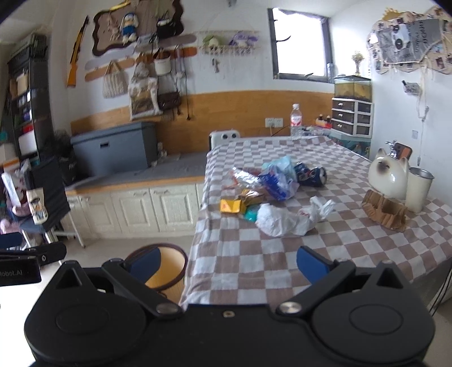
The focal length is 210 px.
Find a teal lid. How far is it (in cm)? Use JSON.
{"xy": [251, 214], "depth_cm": 43.4}
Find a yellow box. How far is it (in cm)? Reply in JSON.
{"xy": [230, 206], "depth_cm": 45.3}
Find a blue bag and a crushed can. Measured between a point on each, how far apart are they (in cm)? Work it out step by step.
Blue bag: pixel (278, 179), depth ≈ 48.2 cm
Crushed can: pixel (311, 176), depth ≈ 56.0 cm
Gap in the image plane ≈ 11.5 cm
Depth gap = 56.0 - 48.2 = 7.8 cm
Distance = sqrt(gap in the image plane^2 + depth gap^2) = sqrt(11.5^2 + 7.8^2) = 13.9 cm
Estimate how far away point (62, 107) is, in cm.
150.8
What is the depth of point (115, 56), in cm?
146.0
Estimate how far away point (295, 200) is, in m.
0.51
